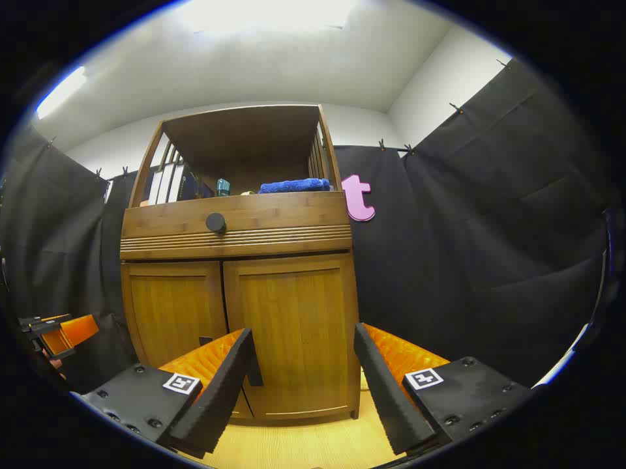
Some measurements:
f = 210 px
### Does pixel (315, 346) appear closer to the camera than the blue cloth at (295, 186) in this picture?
Yes

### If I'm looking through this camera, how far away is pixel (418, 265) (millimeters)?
1086 mm

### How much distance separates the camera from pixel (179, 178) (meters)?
0.526 m

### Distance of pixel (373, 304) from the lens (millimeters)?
1027 mm

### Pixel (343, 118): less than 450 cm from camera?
Yes

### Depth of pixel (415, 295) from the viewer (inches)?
40.9 in

